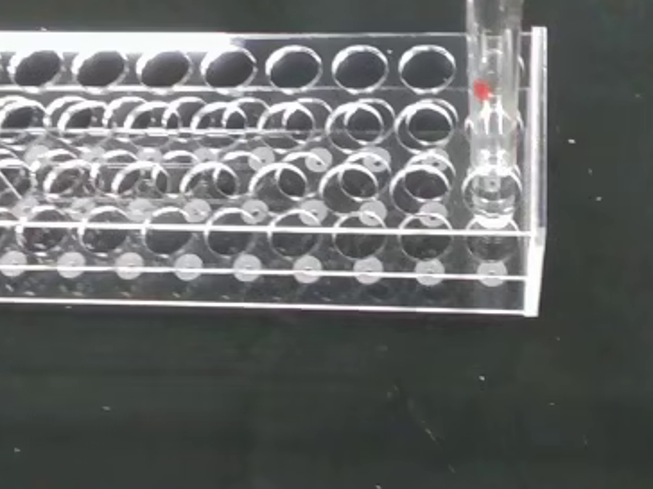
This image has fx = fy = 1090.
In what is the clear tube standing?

The clear tube is standing in the transparent rack.

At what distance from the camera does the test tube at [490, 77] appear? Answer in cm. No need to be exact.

Estimated at 34 cm.

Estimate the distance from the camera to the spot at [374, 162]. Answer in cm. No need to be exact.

It's roughly 41 cm from the lens.

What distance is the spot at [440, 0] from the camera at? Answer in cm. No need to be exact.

48 cm from the camera.

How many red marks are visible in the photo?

There is one red mark visible.

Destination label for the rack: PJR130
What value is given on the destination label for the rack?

PJR130

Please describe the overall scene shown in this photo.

A transparent rack with rows of round holes rests on a dark surface and extends beyond the left edge of the view. A clear tube with a red mark stands at the right end of the rack. Small light specks are scattered across the dark surface.

